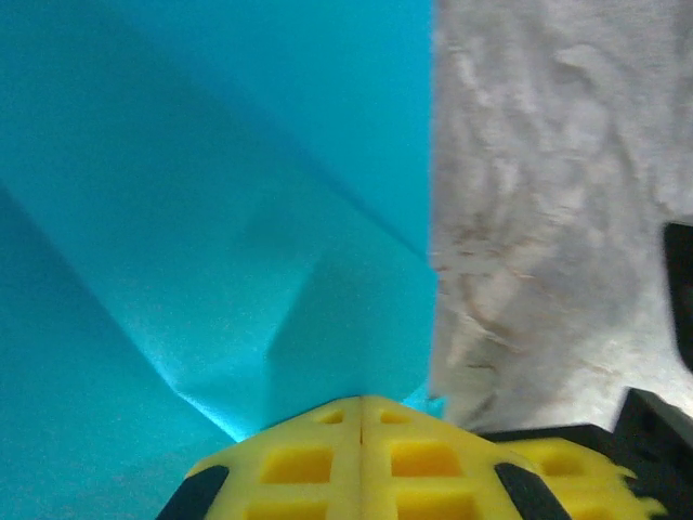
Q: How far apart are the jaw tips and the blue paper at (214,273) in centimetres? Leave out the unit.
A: 4.9
